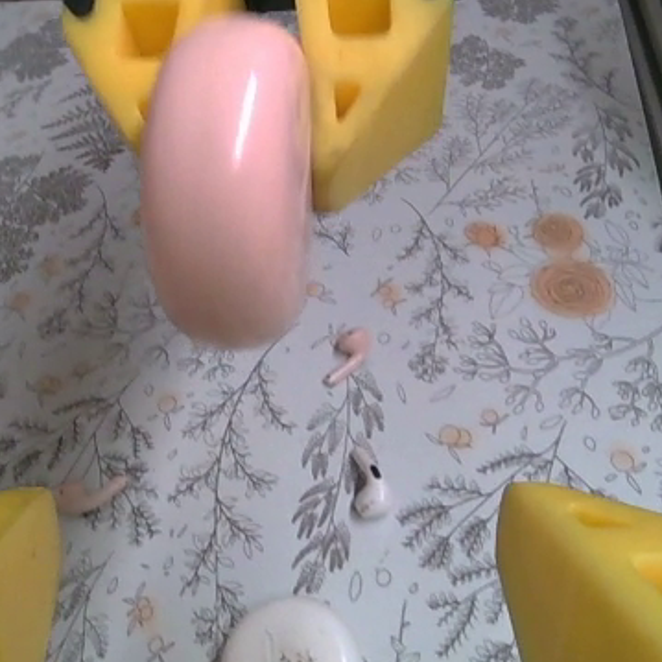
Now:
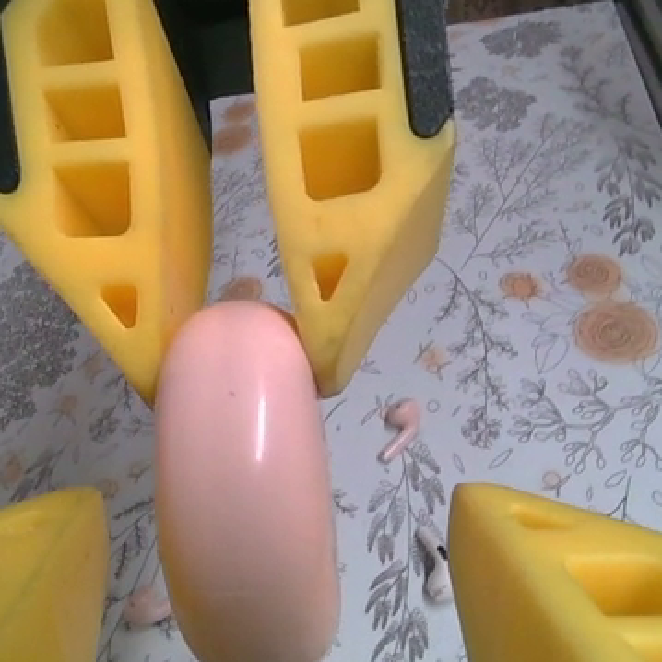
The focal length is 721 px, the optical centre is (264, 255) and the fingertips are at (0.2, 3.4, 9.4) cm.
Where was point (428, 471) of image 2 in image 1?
[371, 397]
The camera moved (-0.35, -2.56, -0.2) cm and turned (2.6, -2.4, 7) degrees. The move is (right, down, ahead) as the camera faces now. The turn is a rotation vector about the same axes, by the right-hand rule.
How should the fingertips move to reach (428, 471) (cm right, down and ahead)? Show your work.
In image 1: (371, 397)
Lens distortion: small
With the camera's turn undone = (371, 397) rotated by (-2.6, 2.4, -7) degrees = (422, 416)
Shift in y = 416 − 471 = -55 px
Pixels from centre = 416 − 255 = 161 px
Depth = (focal length × move down − pixels from centre × move ahead) / shift = (721 × (-2.56) − 161 × (-0.2)) / (-55) = (-1845.76 − (-32.2)) / (-55) = -1813.56 / (-55) = 33.0 cm
Right of the camera = (x − centre x) × depth / focal length = (428 − 264) × 33.0 / 721 = 7.5 cm
Down from the camera = (y − centre y) × depth / focal length = (471 − 255) × 33.0 / 721 = 9.9 cm
From the fingertips = (right, down, depth) − fingertips = (7.5, 9.9, 33.0) − (0.2, 3.4, 9.4) = (7.3, 6.5, 23.6) cm
Between the fingers? no
